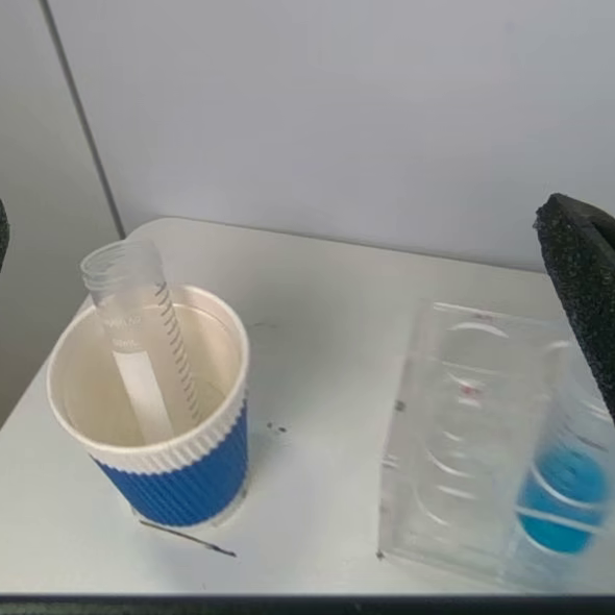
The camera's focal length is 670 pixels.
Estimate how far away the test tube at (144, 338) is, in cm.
27.9
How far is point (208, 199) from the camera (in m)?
0.46
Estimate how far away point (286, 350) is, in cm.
38.3
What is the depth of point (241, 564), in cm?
29.7
